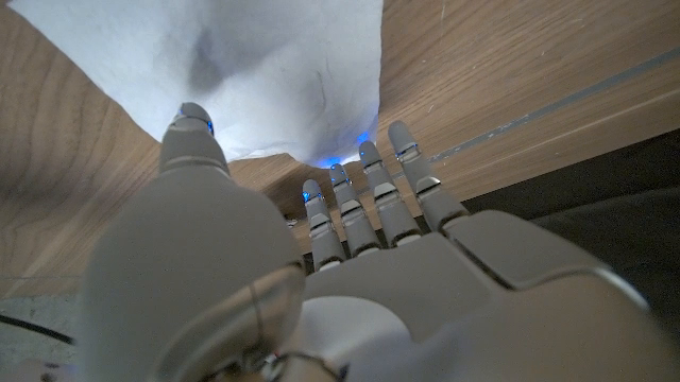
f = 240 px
Input: For this photo, is the point at (401, 106) or the point at (234, 172) closer to the camera?
Output: The point at (401, 106)
Input: is the camera less than 7 centimeters away from the point at (369, 31)
Write 1 for yes and 0 for no.
Output: 0
Input: The point at (383, 105) to the point at (67, 175), how far? No need to be exact.
Output: Roughly 27 centimeters
Input: What is the Euclidean distance between the point at (401, 106) and the point at (599, 151)? No need to be exact.
Output: Roughly 41 centimeters
Input: At what distance from the camera does the point at (383, 105) appear? No need to be exact.
Output: Roughly 19 centimeters
